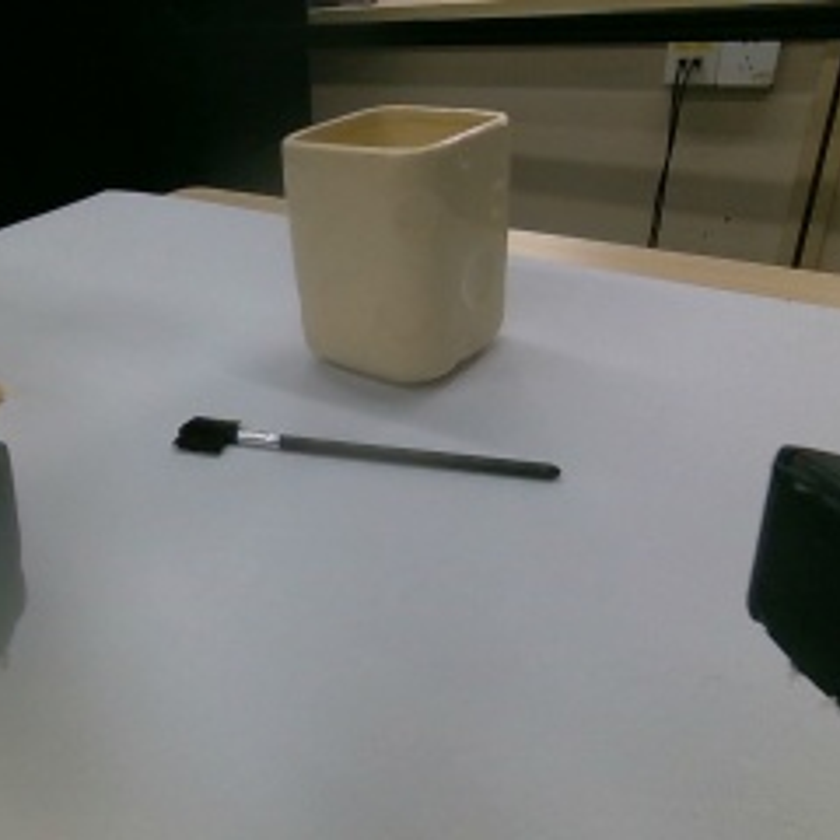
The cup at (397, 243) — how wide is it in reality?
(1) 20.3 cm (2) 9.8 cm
(2)
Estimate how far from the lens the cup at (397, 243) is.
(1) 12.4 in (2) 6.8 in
(1)
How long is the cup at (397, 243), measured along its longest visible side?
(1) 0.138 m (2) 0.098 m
(1)
